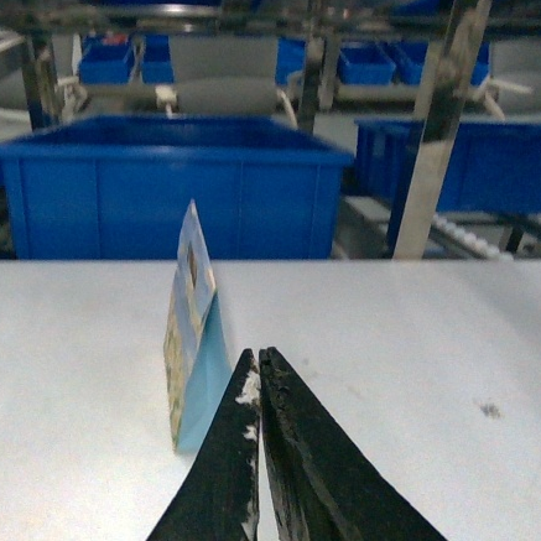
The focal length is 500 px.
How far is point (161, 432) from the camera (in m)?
0.394
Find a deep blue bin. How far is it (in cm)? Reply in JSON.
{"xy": [100, 187], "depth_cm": 64.4}
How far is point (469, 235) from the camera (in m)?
0.882
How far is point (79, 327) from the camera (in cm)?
50.5
